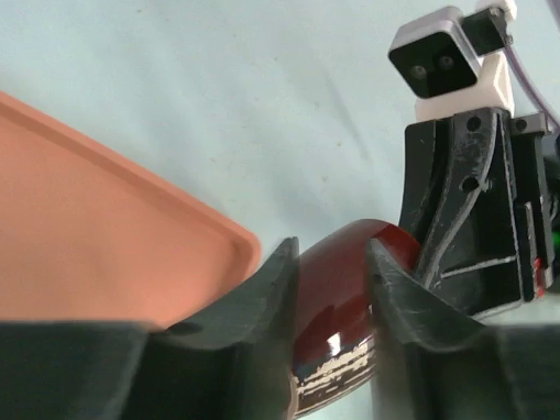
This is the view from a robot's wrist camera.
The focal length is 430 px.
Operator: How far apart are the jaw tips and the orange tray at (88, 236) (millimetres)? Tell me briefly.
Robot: Around 259 mm to the orange tray at (88, 236).
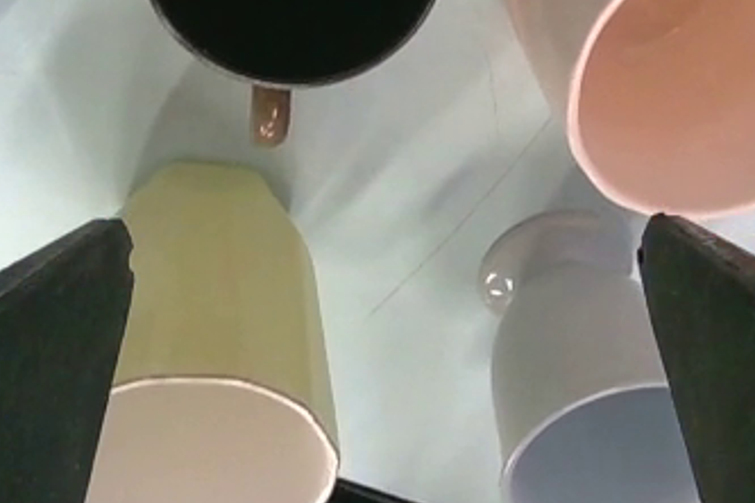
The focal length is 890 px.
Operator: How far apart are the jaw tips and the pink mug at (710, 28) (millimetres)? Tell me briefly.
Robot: Around 183 mm to the pink mug at (710, 28).
